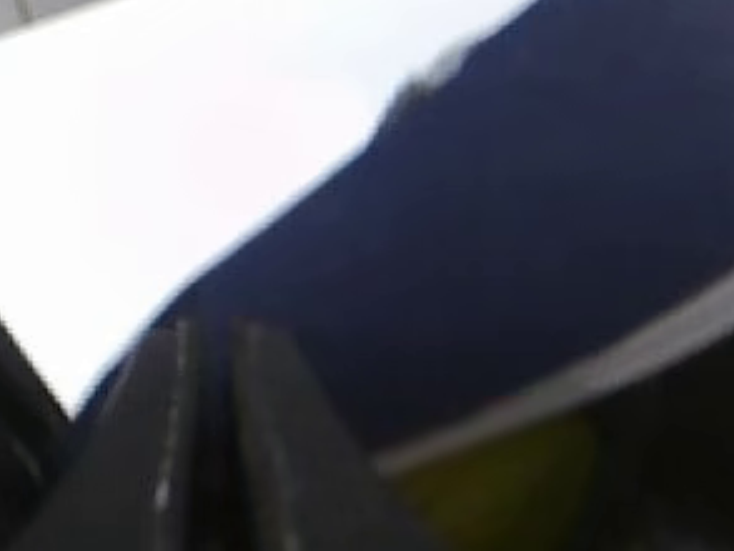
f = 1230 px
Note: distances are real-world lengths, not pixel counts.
Prompt: Find the distance between point [144, 51] and point [219, 422].
Response: That's roughly 48.1 cm.

Prompt: Find the distance between point [597, 219] and point [650, 169].
Response: That's roughly 1.1 cm.

Prompt: Find the distance between point [615, 499] and point [652, 48].
Response: That's roughly 20.6 cm.

Prompt: If I'm looking through this camera, how far away is point [597, 219]?
Response: Its depth is about 15.9 cm.

Prompt: Can you tell if point [615, 499] is more than 50 cm away from the camera? (Y/N)
Response: N

Prompt: So how far away from us is point [219, 422] in this picture?
Response: Roughly 10.3 cm.

Prompt: Out of point [144, 51] and point [652, 48], which one is the farther away?
Response: That's point [144, 51].

